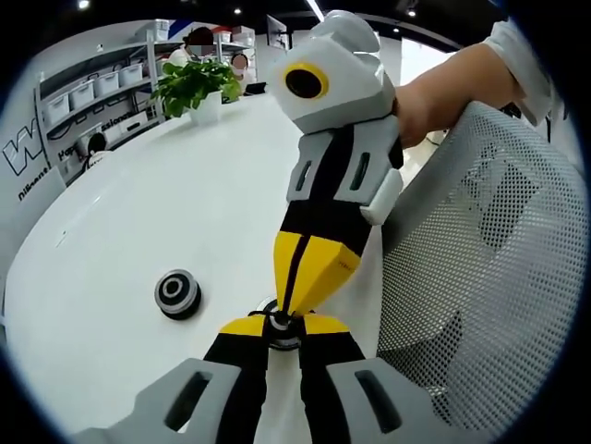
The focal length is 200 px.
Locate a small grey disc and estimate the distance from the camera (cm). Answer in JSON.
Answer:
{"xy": [282, 331], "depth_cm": 11.9}

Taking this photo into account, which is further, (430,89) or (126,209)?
(126,209)

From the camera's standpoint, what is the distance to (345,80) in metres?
0.084

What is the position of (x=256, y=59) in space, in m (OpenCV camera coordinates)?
(-0.846, -3.996, 3.399)

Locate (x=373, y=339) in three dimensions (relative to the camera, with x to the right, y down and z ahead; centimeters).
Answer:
(6.3, 8.8, 12.2)

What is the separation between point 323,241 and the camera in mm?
96

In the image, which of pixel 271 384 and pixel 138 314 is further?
pixel 138 314

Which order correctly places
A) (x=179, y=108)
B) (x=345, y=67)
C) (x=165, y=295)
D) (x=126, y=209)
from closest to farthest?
(x=345, y=67), (x=165, y=295), (x=126, y=209), (x=179, y=108)

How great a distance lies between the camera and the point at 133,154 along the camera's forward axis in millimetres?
506

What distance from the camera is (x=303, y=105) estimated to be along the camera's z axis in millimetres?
114

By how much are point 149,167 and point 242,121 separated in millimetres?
364

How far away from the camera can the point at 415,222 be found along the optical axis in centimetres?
18.8

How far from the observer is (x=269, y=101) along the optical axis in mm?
1001

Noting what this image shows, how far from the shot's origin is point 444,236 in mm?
144

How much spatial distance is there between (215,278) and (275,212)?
105mm

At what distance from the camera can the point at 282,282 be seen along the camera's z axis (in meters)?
0.105

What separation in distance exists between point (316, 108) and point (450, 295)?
0.179 meters

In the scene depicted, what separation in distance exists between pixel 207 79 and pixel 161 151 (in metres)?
0.314
